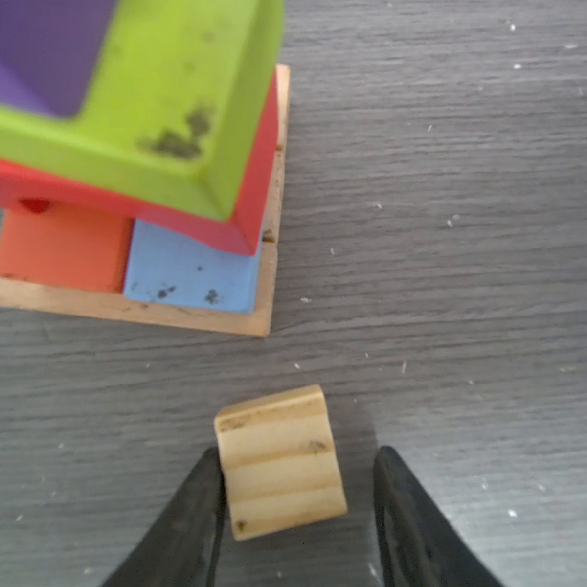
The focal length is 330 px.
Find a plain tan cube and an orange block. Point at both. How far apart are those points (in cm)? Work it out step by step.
Plain tan cube: pixel (273, 431), depth ≈ 8.7 cm
Orange block: pixel (65, 247), depth ≈ 7.6 cm
Difference across the image ≈ 6.5 cm
Depth difference = 8.7 − 7.6 = 1.1 cm
Straight-line distance = √(difference across the image² + depth difference²) = √(6.5² + 1.1²) = 6.6 cm
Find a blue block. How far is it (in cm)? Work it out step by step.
Position in the image: (179, 272)
Edge pixels: (128, 259), (257, 278)
Apparent size = √((257 − 128)² + (278 − 259)²) = 130 px
Actual size ≈ 3.0 cm
Distance = focal length × actual size / apparent size = 330 × 3.0 / 130 = 7.6 cm
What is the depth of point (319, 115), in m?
0.113
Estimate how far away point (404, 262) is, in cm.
10.8
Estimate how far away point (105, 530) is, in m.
0.096
